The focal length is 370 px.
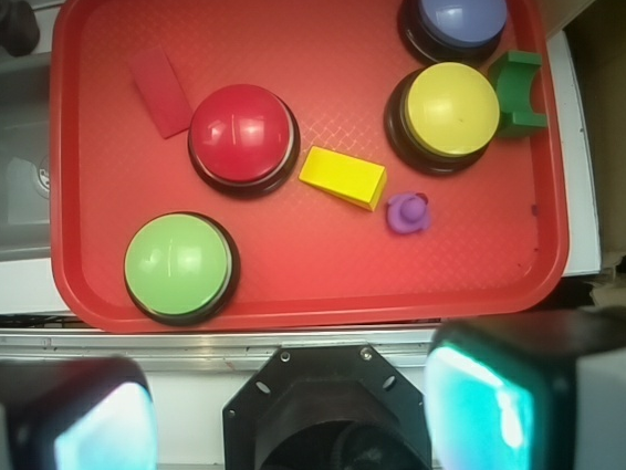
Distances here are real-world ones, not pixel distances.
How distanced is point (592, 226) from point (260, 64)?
0.33m

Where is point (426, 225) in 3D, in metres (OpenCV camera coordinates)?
(0.091, -0.008, 0.297)

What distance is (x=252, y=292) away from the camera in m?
0.29

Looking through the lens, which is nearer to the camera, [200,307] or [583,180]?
[200,307]

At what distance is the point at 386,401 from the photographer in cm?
27.4

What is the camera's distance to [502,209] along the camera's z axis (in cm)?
30.9

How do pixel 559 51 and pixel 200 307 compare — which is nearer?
pixel 200 307

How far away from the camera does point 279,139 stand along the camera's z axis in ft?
0.87

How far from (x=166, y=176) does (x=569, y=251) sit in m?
0.34

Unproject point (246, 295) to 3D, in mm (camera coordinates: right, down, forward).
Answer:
(-54, 50, 295)

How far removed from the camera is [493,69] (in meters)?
0.30

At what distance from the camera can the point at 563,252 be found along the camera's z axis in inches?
11.66

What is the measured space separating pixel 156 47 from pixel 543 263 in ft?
1.17

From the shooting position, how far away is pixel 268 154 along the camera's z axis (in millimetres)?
266

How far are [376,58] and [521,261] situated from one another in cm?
21.0

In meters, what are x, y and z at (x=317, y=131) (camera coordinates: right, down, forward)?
(0.004, -0.085, 0.301)

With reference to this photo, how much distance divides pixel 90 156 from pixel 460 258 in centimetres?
32.0

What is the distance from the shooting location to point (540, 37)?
0.31 meters

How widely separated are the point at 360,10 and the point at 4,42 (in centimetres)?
31.7

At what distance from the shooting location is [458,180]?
306 millimetres
